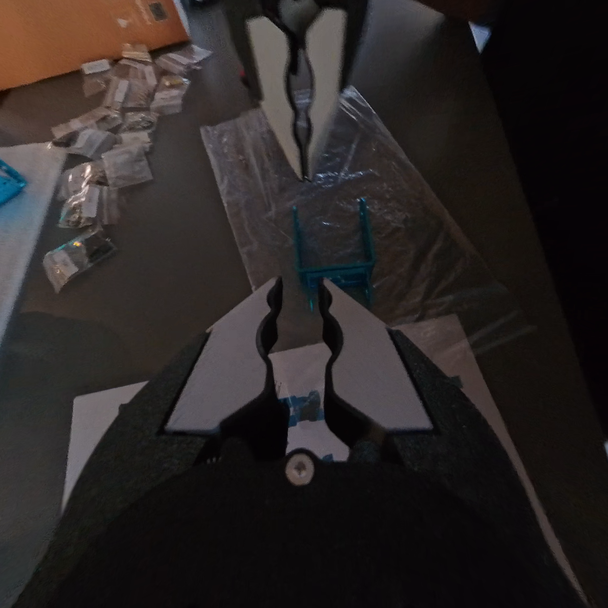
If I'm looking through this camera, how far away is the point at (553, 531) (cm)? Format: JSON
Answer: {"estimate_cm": 14.2}
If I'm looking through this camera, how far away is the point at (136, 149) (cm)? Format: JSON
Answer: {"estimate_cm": 26.9}
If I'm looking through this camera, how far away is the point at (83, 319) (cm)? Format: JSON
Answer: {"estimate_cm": 21.0}
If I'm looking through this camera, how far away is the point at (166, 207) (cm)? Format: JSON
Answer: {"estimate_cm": 24.4}
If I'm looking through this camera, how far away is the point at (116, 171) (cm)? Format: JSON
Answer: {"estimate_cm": 25.9}
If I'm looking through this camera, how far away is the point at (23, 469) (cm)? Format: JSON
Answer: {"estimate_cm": 17.4}
